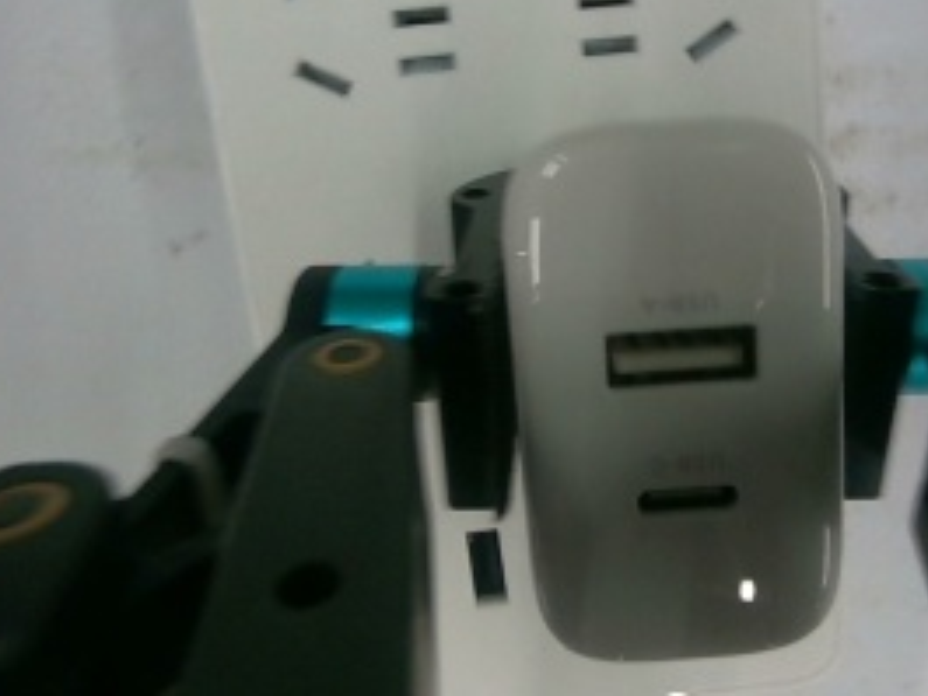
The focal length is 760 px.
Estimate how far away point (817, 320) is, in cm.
8.2
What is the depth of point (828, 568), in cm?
8.8
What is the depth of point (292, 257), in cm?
10.9
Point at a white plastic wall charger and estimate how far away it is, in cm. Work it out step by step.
Position in the image: (670, 218)
Edge pixels: (518, 402), (840, 378)
Span in the image = √((840 − 518)² + (402 − 378)²) = 323 px
Physical span ≈ 3.5 cm
Depth = focal length × physical span ÷ span in the image = 760 × 3.5 ÷ 323 = 8.2 cm
